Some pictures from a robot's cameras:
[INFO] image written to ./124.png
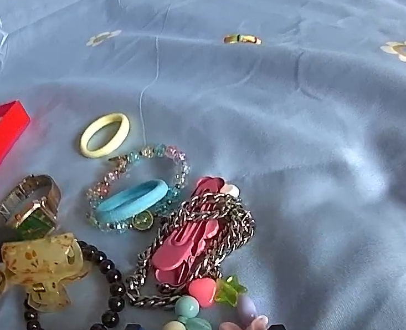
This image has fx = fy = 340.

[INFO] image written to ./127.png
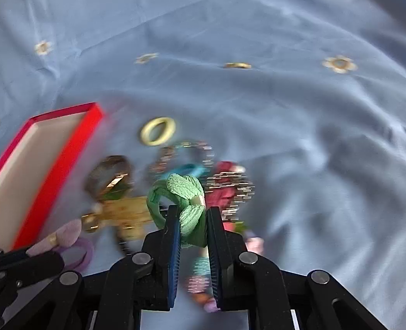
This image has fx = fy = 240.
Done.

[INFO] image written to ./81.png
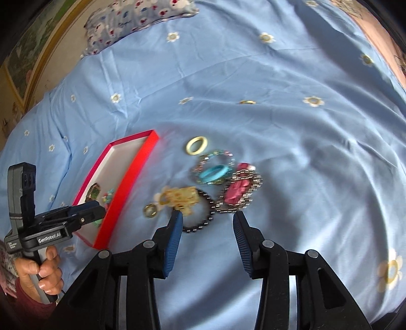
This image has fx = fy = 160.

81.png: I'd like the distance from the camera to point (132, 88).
Approximately 0.492 metres
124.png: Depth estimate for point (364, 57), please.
Approximately 0.211 metres
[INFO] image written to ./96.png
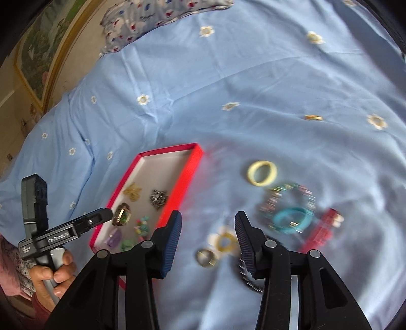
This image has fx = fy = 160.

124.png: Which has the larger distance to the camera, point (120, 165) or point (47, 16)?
Point (47, 16)
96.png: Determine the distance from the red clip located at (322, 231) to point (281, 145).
Approximately 0.135 metres
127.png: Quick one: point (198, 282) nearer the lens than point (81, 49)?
Yes
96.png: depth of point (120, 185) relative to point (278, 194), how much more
Approximately 0.181 metres
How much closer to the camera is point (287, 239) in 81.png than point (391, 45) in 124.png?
0.134 metres
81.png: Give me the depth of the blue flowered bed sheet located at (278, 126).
Approximately 0.217 metres
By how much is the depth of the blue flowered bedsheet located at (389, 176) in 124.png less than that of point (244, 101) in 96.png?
0.183 metres
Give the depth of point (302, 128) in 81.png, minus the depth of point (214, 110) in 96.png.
-0.184 metres
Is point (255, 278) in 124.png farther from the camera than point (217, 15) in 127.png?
No
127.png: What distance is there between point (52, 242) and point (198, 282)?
Approximately 0.109 metres
